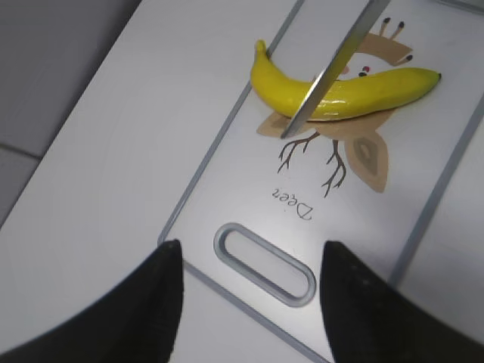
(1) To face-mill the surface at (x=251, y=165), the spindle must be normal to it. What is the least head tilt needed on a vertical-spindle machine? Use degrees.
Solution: 0
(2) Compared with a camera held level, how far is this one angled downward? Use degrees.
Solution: 68
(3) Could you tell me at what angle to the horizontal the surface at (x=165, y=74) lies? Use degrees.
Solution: 0
